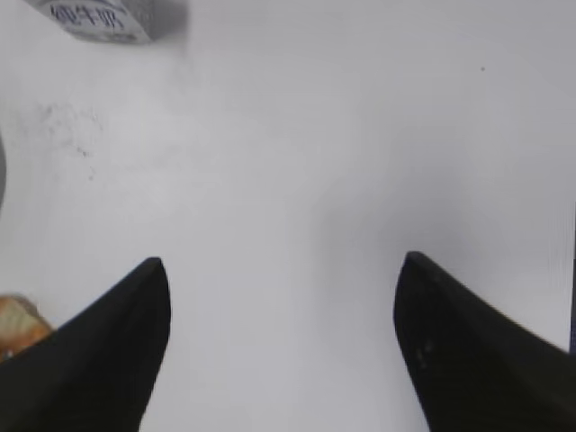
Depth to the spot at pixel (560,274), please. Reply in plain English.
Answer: 35.7 centimeters.
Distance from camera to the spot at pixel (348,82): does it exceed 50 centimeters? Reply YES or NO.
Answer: NO
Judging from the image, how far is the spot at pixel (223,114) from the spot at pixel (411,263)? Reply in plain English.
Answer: Just about 26.2 centimeters.
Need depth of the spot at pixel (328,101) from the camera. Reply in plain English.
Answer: Around 34.7 centimeters.
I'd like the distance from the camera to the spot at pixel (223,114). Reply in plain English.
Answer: Its depth is about 34.8 centimeters.
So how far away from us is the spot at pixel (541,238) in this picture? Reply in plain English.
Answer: Roughly 35.5 centimeters.
